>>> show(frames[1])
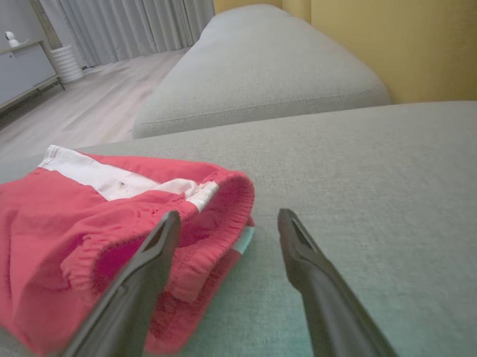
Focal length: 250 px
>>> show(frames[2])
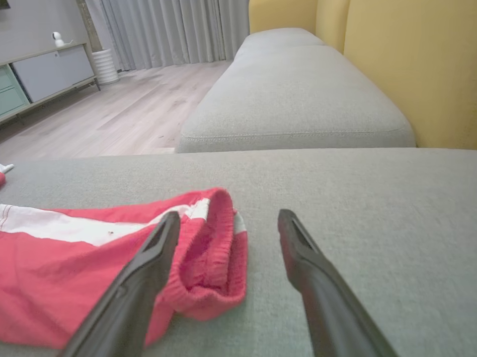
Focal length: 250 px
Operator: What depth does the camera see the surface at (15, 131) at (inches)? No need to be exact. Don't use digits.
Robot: Seventy-six inches
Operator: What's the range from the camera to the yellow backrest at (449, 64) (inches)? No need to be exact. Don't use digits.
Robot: Twenty inches
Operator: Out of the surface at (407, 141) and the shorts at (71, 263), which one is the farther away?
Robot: The surface at (407, 141)
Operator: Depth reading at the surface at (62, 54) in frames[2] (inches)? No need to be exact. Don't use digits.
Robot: Eighty-nine inches
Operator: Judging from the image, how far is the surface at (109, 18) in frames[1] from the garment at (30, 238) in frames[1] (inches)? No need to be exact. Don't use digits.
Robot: One hundred fifty-five inches
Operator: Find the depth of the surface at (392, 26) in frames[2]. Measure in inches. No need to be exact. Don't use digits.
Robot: Thirty inches
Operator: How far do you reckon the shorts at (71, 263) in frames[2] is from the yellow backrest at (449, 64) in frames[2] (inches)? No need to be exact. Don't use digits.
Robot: Twenty-seven inches
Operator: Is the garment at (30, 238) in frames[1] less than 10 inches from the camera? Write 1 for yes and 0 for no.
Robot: 1
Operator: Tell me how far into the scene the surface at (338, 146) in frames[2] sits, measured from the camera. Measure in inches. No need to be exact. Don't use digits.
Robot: Twenty-one inches
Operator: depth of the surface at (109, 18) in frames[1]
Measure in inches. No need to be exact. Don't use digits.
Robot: One hundred twenty-four inches
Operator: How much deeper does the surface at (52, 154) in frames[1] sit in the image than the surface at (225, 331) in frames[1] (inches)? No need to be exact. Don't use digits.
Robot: Seven inches
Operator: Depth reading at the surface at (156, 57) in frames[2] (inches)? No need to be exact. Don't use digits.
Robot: One hundred forty inches
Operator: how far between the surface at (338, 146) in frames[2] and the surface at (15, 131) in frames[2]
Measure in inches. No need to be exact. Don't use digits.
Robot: Ninety-eight inches
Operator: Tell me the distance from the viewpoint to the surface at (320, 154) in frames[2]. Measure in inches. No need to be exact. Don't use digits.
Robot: Fifteen inches
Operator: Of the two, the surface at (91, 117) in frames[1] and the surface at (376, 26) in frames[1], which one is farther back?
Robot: The surface at (91, 117) in frames[1]
